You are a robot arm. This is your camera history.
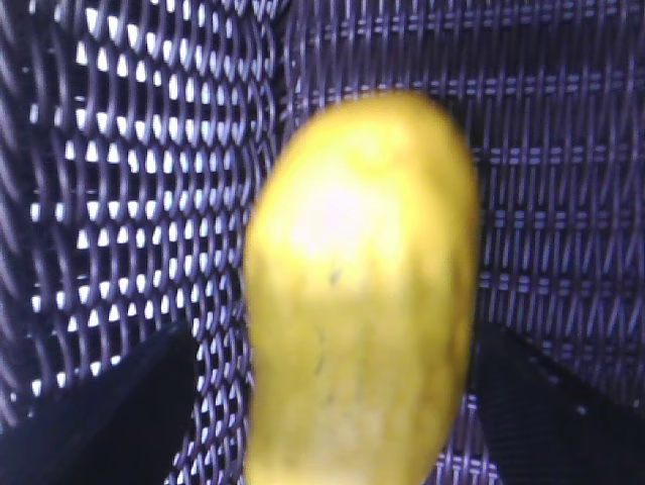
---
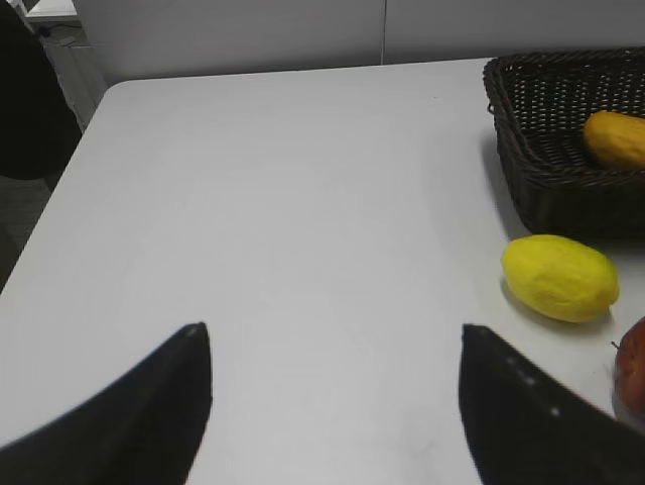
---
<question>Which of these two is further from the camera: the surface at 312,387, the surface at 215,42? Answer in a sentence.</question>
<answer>The surface at 215,42 is the more distant one.</answer>
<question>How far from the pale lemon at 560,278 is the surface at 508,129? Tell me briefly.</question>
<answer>Roughly 14.3 cm in a straight line.</answer>
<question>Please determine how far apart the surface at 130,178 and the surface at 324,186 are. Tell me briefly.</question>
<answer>About 23.4 cm.</answer>
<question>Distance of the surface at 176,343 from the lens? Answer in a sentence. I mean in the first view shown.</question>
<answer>The camera is 10.8 cm from the surface at 176,343.</answer>
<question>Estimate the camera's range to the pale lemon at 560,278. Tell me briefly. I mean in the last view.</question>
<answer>Estimated at 37.2 cm.</answer>
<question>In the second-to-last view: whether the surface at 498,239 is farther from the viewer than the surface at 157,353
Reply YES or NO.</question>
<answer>YES</answer>
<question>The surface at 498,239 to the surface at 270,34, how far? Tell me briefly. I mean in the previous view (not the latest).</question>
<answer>About 11.7 cm apart.</answer>
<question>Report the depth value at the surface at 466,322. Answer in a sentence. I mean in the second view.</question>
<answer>The camera is 40.3 cm from the surface at 466,322.</answer>
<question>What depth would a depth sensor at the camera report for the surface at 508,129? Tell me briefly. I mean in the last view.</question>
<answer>Looks like 44.0 cm.</answer>
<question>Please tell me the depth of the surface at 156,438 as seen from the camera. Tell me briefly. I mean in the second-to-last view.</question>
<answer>Looks like 9.9 cm.</answer>
